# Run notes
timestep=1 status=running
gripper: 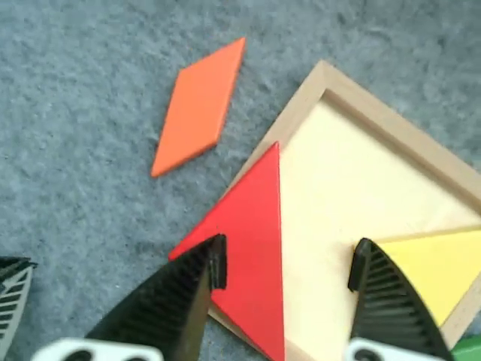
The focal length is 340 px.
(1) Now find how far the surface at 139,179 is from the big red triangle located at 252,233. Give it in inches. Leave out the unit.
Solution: 2.5
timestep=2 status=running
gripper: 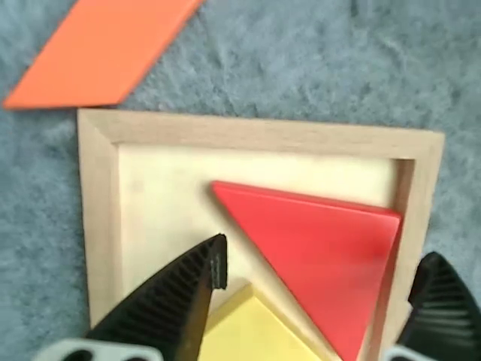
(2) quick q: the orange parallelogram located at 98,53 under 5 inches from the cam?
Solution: Yes
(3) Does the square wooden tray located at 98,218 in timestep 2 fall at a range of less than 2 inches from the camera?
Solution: No
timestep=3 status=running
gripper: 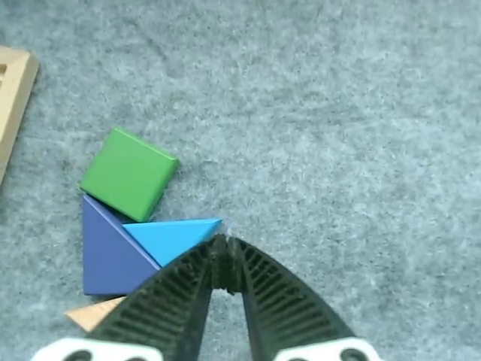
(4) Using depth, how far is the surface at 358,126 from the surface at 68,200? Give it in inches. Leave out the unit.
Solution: 5.9
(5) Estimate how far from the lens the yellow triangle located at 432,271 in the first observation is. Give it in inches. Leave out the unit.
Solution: 5.9
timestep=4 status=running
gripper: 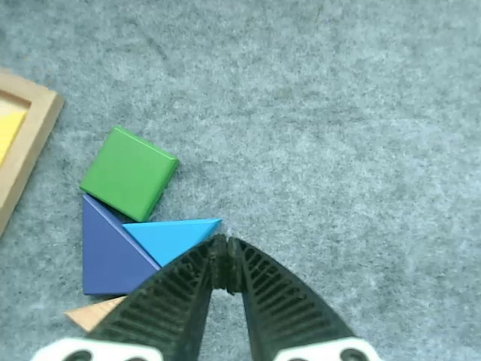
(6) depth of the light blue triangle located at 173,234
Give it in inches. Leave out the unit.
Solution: 6.1
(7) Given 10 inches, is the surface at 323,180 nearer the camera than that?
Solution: Yes
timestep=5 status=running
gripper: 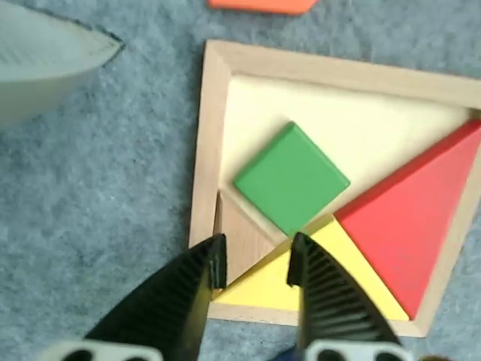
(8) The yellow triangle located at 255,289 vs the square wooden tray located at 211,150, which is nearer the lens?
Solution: square wooden tray
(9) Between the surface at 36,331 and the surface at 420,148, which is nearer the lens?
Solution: surface at 420,148
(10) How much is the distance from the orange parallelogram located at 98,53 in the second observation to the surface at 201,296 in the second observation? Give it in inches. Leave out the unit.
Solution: 3.0
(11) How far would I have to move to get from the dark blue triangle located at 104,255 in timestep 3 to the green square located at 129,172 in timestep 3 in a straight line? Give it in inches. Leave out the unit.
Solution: 1.6
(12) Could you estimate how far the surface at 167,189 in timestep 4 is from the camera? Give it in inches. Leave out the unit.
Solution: 6.6
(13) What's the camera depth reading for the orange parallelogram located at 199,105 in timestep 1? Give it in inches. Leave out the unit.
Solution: 6.0
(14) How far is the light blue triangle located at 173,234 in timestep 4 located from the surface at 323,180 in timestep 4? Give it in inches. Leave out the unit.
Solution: 3.0
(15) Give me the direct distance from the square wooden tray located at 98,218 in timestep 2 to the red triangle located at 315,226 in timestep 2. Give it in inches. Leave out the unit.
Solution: 3.0
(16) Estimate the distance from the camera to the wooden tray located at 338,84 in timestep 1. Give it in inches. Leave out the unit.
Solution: 6.0
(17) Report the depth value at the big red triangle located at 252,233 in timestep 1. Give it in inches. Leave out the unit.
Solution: 5.5
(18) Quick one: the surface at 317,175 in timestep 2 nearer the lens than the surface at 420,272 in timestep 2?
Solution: No
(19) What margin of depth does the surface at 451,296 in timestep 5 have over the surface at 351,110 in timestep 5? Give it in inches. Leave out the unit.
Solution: 1.3
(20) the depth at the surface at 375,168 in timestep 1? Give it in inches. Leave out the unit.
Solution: 6.2
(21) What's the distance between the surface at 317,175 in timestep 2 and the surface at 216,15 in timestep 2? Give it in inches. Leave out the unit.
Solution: 2.5
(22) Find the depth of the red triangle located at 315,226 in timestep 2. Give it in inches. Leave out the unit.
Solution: 4.8
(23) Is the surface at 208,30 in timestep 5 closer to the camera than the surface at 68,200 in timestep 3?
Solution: Yes
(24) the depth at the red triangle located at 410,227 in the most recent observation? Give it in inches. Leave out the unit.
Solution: 5.7
